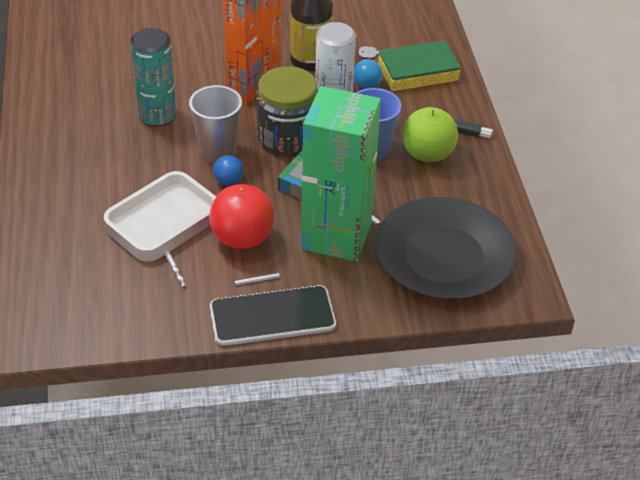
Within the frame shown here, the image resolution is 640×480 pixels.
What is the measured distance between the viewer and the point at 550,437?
3.804 ft

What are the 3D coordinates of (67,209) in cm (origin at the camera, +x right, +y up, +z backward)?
(-32.8, 4.0, -155.3)

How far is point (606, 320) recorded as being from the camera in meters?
2.618

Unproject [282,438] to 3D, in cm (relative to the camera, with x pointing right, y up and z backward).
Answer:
(-3.4, -18.2, -109.6)

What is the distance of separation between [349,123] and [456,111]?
1.262 feet

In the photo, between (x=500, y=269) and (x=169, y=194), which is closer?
(x=500, y=269)

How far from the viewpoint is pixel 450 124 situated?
5.235 feet

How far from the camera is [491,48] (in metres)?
3.298

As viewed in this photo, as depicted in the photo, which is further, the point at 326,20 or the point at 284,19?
the point at 284,19

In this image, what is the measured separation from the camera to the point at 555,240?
2786 millimetres

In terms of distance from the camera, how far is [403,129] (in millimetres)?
1616

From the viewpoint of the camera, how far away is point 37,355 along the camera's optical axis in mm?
1384

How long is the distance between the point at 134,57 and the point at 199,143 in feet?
0.469

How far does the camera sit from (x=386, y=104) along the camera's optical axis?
1.624 m

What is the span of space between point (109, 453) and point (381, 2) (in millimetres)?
1038

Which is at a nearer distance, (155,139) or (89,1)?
(155,139)

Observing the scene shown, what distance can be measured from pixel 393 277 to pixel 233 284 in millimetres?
196
